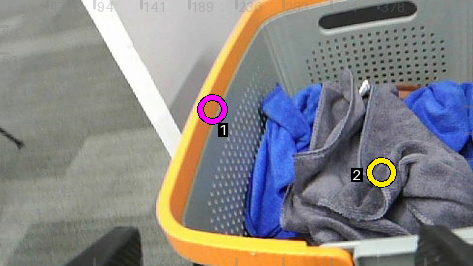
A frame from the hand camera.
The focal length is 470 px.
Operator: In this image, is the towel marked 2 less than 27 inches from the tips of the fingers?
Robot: Yes.
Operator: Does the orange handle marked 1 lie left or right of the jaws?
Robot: left
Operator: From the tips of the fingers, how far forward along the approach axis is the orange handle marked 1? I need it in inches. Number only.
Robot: 12.4
